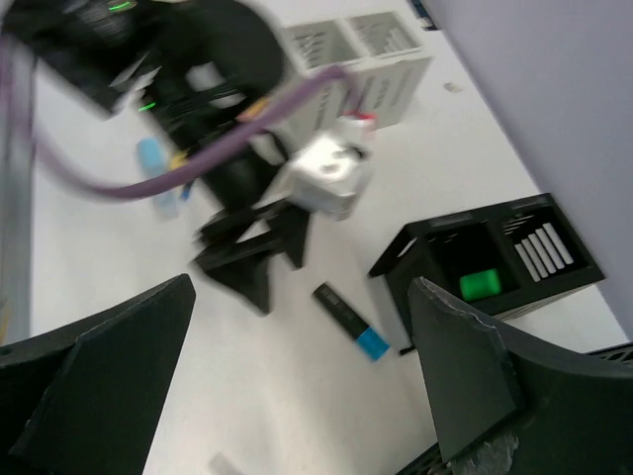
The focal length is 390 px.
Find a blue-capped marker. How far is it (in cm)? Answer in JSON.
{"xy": [330, 301], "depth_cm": 44.5}
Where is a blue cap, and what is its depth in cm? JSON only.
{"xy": [370, 340], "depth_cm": 42.9}
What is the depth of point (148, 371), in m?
0.112
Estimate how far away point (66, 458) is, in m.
0.077
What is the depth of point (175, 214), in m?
0.475
